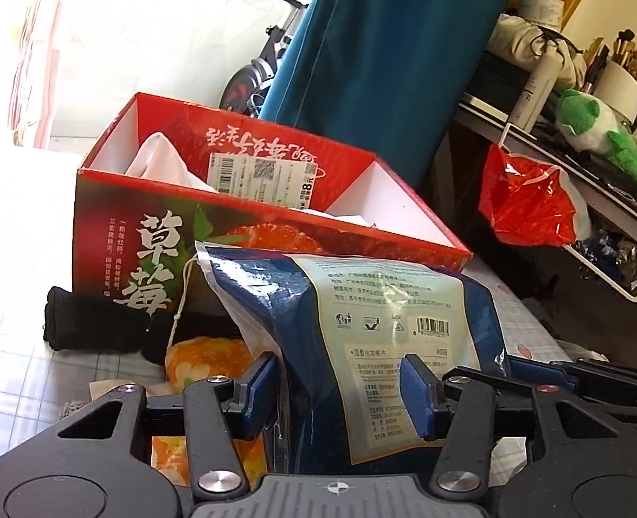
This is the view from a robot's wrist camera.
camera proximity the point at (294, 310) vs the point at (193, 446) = point at (193, 446)
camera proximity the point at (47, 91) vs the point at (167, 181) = point at (167, 181)
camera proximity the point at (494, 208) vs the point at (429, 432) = point at (429, 432)
